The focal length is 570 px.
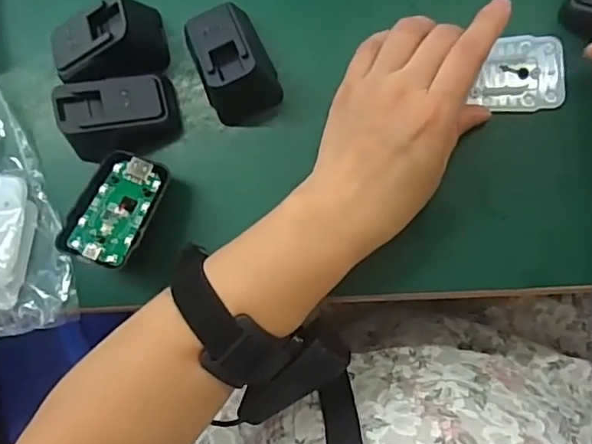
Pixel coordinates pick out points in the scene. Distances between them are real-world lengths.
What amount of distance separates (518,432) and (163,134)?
0.28 metres

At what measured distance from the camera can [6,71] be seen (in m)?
0.37

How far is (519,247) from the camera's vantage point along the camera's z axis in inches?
12.90

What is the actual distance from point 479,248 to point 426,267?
1.30 inches

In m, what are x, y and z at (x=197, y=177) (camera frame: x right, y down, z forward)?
(-0.061, -0.027, 0.358)

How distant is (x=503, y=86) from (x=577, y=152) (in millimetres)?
59

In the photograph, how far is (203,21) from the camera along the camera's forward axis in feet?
1.12

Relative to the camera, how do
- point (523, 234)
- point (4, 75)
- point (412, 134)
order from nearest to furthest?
point (412, 134) < point (523, 234) < point (4, 75)

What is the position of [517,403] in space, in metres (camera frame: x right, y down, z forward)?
(0.144, 0.118, 0.362)

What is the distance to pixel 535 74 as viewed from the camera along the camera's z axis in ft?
1.09

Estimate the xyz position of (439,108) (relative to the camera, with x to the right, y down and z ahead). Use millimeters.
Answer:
(71, -56, 279)

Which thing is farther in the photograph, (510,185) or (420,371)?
(420,371)

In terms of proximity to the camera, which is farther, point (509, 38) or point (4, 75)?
point (4, 75)

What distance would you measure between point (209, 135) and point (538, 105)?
20.0 centimetres

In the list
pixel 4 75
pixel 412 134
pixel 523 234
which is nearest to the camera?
pixel 412 134

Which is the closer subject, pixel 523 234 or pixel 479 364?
pixel 523 234

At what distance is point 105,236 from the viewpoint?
33.0 centimetres

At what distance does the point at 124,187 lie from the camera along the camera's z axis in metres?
0.34

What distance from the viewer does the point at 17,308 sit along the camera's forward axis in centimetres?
35.4

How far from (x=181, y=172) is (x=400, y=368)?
198 mm

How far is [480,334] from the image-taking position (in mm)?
427

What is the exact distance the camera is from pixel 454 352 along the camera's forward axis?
40.7 cm

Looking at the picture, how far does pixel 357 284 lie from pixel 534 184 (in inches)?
4.77
